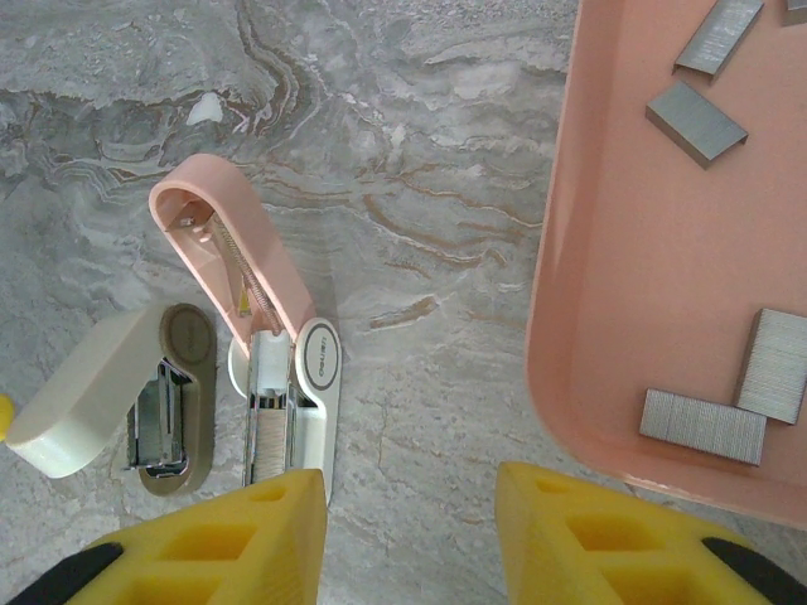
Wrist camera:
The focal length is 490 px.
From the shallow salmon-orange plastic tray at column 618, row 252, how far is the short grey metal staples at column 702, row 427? It comes to 5 centimetres.
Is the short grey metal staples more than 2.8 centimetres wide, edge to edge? no
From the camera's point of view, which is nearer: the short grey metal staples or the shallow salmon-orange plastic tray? That's the short grey metal staples.
